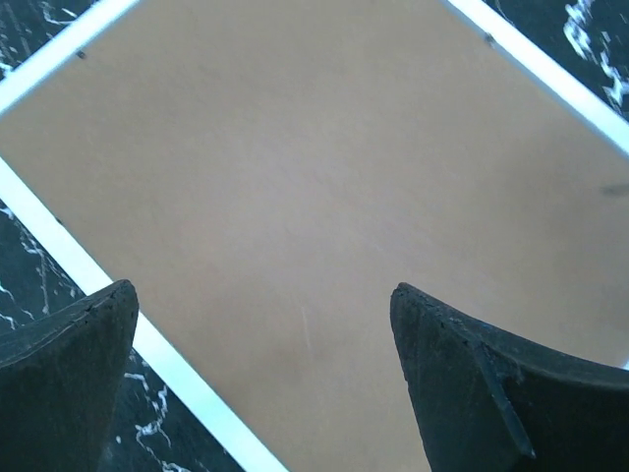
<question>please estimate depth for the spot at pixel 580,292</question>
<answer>294 mm.</answer>
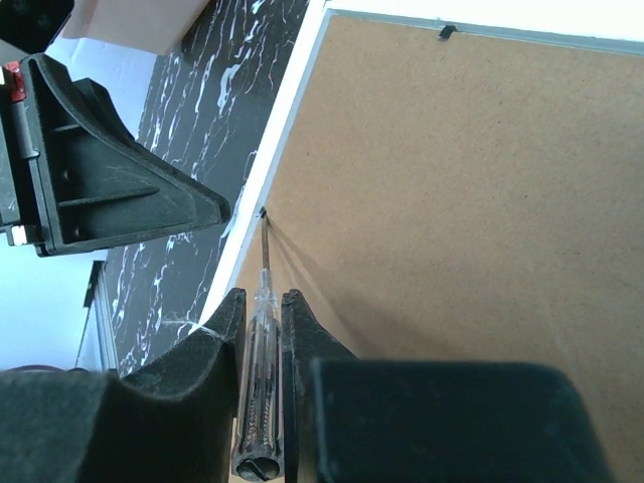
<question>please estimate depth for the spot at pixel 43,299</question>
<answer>653 mm.</answer>
